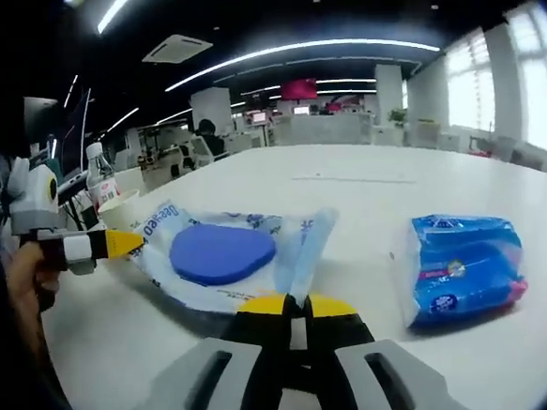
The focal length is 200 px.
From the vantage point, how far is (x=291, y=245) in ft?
0.514

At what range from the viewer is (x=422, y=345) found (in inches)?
3.27

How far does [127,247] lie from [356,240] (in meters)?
0.251

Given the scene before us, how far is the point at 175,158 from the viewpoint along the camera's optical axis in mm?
4392

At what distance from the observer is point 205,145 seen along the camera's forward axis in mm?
2687

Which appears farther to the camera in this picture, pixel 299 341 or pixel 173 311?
pixel 173 311

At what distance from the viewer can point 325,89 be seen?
189.79 inches

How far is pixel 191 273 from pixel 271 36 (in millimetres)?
4063

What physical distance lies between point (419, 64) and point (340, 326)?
20.331 feet

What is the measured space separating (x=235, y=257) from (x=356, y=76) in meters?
6.121

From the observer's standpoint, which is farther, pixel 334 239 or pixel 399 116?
pixel 399 116

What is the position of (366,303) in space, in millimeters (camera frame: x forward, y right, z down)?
(135, 74, 81)

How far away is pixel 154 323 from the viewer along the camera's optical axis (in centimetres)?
13.4

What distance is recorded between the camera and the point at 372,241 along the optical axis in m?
0.208

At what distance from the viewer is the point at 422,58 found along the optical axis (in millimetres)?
2864

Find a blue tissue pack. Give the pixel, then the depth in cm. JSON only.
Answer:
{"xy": [460, 268], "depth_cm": 10.1}

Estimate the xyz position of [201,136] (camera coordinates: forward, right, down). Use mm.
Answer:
(2656, -1069, -986)

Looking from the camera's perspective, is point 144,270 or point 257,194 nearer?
point 144,270
